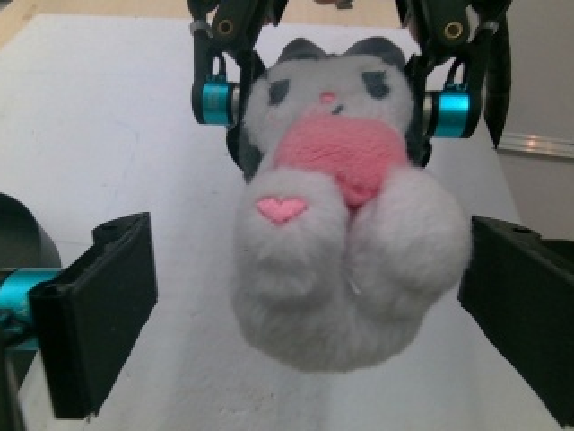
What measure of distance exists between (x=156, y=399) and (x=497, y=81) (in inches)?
15.07

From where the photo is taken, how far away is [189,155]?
1.053 ft

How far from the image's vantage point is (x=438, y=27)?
0.12 m

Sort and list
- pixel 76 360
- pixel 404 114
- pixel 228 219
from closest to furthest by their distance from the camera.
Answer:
pixel 76 360 < pixel 404 114 < pixel 228 219

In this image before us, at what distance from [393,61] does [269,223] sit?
7.6 cm

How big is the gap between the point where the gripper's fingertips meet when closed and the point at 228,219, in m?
0.17

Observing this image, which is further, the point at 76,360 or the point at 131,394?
the point at 131,394

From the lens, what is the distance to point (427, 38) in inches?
5.01

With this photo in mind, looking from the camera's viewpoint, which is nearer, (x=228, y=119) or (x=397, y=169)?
(x=397, y=169)

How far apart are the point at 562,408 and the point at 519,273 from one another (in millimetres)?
23

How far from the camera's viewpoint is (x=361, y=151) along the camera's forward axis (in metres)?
0.08

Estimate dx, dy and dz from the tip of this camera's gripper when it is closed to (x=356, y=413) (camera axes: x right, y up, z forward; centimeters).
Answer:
(3.2, -9.7, 9.3)

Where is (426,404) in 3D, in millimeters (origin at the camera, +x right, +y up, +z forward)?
(74, -101, 210)

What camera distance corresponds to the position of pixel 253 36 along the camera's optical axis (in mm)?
127

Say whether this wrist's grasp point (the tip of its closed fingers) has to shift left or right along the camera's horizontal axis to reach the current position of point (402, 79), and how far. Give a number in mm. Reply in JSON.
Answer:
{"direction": "right", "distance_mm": 28}

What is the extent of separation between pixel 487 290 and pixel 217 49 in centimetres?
10.7

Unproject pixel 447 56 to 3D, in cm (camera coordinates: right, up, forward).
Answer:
(5.1, 5.0, 12.5)

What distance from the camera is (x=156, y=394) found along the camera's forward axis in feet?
0.68

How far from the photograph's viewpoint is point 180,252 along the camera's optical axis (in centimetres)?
26.4

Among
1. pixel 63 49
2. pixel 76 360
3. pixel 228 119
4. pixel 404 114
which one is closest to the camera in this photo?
pixel 76 360

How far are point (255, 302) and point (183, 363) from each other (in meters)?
0.17

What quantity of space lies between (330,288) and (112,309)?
0.145 feet

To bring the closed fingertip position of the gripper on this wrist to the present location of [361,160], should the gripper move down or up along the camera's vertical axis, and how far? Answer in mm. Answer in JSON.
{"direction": "up", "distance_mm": 18}

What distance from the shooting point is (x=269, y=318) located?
7.2 cm

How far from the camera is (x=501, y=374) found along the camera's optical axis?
221mm

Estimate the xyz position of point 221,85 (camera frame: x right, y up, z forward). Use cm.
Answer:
(-2.2, 4.4, 13.2)
